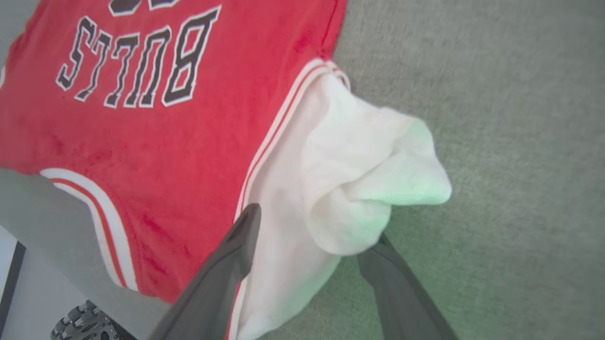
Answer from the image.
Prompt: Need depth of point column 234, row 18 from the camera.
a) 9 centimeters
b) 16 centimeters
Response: b)

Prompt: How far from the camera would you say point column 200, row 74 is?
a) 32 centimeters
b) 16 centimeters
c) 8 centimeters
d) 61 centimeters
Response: b)

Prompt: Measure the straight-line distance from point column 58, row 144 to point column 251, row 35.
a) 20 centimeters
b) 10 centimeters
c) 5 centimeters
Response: a)

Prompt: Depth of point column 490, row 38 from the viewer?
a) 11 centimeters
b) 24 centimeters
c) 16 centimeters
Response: a)

